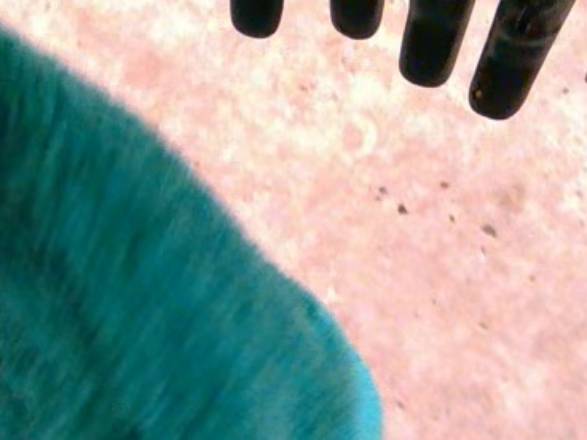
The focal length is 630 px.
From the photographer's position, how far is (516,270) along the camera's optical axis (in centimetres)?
54.5

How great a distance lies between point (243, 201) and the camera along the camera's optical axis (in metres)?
0.552

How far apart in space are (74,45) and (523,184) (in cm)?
40.6

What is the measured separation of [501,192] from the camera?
544 mm

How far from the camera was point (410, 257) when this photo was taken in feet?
1.798

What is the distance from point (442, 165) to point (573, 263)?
0.136 metres

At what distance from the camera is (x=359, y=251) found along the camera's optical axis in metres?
0.550

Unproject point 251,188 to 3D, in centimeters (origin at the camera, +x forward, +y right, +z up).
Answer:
(55.1, -3.8, 2.7)

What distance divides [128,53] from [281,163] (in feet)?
0.546

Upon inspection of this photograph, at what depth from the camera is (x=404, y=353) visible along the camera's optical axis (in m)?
0.551

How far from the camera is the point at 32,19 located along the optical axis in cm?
55.3

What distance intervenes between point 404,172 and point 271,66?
0.145 metres

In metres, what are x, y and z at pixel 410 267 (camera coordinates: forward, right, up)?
(0.548, 0.099, -0.041)

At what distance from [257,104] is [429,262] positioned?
7.87 inches

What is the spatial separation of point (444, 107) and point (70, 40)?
32.9cm

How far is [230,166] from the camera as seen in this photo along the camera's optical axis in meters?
0.551

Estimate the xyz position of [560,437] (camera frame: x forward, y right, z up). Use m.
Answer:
(0.548, 0.228, -0.187)

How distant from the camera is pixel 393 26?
0.540 m
